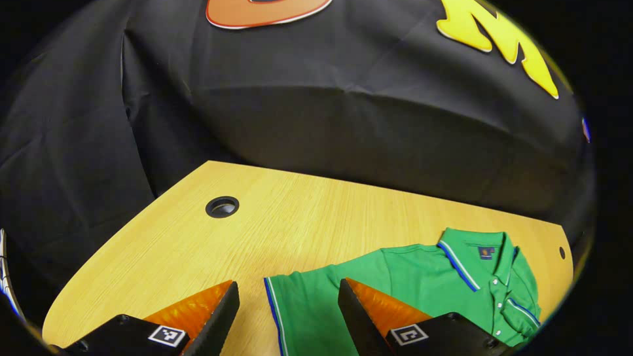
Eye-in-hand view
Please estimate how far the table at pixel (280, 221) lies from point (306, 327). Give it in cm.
15.2
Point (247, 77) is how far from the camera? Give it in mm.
302
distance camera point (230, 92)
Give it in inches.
12.6
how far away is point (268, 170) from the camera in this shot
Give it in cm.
37.8
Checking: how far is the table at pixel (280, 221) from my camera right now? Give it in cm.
25.6
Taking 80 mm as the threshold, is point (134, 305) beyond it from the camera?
yep
